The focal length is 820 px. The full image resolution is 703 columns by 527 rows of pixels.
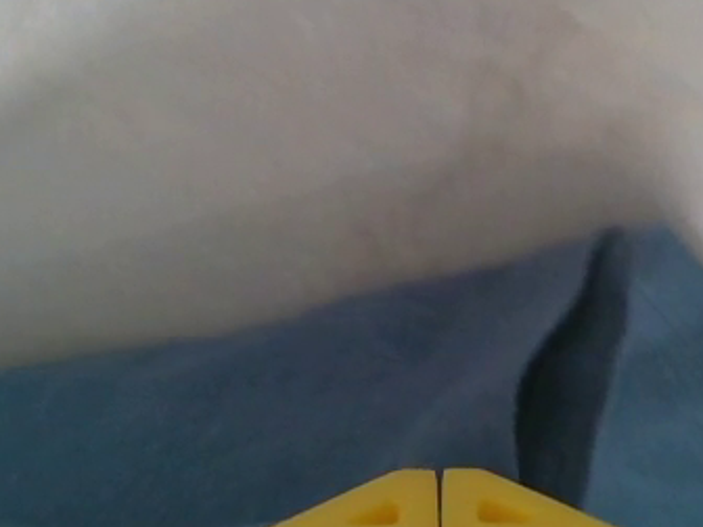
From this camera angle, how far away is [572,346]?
157mm

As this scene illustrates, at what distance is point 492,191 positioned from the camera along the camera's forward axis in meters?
0.151

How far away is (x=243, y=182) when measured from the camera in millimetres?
165

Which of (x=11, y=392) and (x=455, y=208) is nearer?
(x=455, y=208)

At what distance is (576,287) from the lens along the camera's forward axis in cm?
15.1

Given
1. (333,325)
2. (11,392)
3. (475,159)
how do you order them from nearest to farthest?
(475,159) → (333,325) → (11,392)

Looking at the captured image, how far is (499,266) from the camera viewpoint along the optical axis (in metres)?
0.157

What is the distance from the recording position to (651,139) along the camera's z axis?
139mm

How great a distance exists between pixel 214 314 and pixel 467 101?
0.073 meters

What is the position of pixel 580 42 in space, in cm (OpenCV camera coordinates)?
(3.9, -3.8, 13.5)

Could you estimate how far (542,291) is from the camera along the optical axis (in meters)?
0.153

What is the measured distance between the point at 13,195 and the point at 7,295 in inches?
1.02

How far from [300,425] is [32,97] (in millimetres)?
86

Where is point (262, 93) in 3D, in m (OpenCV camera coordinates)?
(-0.017, -0.032, 0.156)

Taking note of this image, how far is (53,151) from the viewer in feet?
0.574

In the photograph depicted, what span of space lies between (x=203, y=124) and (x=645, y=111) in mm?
83

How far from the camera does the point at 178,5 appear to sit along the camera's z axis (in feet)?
0.503

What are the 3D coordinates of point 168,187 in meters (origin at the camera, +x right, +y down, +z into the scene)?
(-0.037, -0.016, 0.171)

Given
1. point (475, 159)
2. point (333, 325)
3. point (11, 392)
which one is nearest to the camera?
point (475, 159)

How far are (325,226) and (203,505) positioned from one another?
64 millimetres

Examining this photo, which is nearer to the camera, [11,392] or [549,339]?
[549,339]

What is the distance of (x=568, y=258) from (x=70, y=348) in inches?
4.56

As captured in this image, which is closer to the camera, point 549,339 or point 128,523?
point 549,339
